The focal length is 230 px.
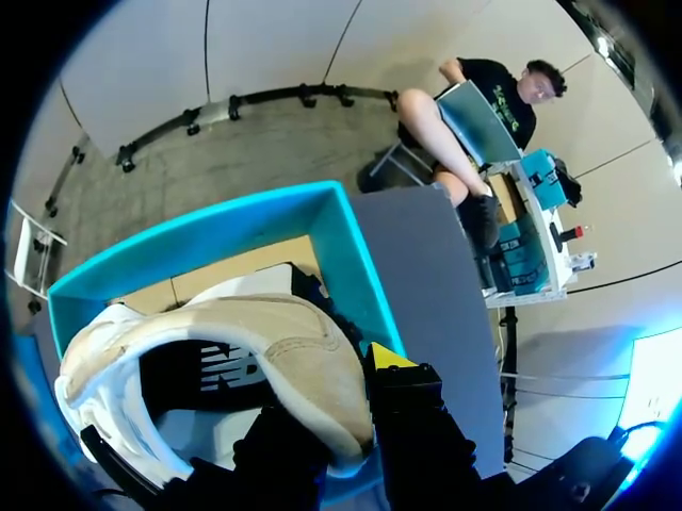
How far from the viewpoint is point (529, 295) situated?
954 millimetres

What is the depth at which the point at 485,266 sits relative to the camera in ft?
4.131

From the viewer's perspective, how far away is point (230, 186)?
1.007 meters

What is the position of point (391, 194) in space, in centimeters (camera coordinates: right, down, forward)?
(6.6, -12.5, 39.9)

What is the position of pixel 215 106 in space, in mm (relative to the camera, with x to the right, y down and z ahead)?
(-939, -1042, 1015)

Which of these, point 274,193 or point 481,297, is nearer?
point 274,193

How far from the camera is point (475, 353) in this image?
0.394m

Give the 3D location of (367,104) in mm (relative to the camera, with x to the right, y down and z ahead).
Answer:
(93, -1291, 1517)

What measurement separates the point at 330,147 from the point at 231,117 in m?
0.706

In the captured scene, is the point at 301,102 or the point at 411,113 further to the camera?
the point at 301,102

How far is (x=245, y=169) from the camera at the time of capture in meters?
1.055

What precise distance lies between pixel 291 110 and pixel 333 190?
4.921 ft

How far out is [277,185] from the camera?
110.5cm

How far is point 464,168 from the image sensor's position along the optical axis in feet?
2.340

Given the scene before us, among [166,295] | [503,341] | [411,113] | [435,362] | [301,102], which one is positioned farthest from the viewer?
[503,341]

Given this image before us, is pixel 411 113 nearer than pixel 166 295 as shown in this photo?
No

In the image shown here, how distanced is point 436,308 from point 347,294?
216 mm

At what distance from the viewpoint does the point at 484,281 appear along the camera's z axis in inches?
50.78

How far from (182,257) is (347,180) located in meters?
1.192

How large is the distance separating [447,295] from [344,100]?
65.41 inches

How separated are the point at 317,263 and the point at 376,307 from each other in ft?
0.476

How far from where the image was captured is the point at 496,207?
0.772m

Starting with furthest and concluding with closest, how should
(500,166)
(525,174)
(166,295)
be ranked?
(500,166) > (525,174) > (166,295)
